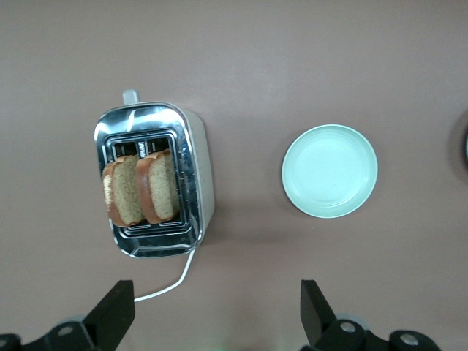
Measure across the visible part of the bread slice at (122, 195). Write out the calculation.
True size ~ 10.5 cm
Edges: (119, 157), (125, 227)
Size in pixels = sqrt((125 - 119)**2 + (227 - 157)**2) = 70 px
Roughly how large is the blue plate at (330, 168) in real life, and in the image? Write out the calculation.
True size ~ 19.9 cm
Edges: (282, 171), (377, 171)
Size in pixels = 377 - 282 = 95 px
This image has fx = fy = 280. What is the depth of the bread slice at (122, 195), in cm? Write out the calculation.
Distance from the camera = focal length * true size / size in pixels = 280 * 10.5 / 70 = 42.0 cm
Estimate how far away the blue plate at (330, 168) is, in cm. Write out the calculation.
Distance from the camera = focal length * true size / size in pixels = 280 * 19.9 / 95 = 58.7 cm
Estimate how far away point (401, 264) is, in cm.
64.3
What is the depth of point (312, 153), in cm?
60.4
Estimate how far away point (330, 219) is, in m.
0.632
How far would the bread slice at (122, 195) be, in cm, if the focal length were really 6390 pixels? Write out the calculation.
Distance from the camera = focal length * true size / size in pixels = 6390 * 10.5 / 70 = 958.5 cm
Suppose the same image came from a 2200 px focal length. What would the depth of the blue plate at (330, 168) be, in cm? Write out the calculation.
Distance from the camera = focal length * true size / size in pixels = 2200 * 19.9 / 95 = 460.8 cm
